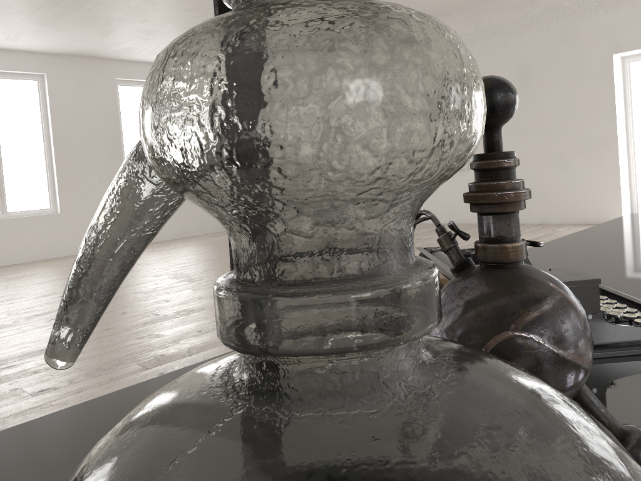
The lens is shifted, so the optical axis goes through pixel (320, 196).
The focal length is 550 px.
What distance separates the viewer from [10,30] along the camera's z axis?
345 inches

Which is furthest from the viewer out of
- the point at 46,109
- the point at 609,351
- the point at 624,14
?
the point at 46,109

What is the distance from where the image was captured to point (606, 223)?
192 cm

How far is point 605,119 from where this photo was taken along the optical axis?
28.1 ft

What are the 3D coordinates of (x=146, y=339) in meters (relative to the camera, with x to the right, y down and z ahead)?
(-1.32, 1.09, 4.19)

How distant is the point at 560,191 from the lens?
30.0ft

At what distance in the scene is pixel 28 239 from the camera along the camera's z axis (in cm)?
1005

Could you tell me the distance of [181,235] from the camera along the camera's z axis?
1225 centimetres

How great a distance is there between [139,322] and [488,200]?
4.80m

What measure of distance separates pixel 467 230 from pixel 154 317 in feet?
19.7

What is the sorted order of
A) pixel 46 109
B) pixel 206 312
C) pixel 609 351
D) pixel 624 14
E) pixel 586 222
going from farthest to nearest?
pixel 46 109 > pixel 586 222 > pixel 624 14 > pixel 206 312 > pixel 609 351

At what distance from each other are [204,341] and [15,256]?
7467 mm

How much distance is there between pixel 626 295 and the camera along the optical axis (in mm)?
821

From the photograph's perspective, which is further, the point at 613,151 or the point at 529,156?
the point at 529,156

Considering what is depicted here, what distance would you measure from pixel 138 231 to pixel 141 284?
22.5ft

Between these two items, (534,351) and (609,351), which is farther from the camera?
(609,351)

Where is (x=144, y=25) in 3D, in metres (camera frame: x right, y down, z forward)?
(-2.89, -2.80, 9.08)

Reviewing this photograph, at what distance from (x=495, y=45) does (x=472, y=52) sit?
0.45 meters

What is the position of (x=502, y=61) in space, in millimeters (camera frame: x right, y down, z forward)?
(3183, -2345, 9652)

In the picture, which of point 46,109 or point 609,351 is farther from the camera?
point 46,109

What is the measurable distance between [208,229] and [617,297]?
1231 centimetres

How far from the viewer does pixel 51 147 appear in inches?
413

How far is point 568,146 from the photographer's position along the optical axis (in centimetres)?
899
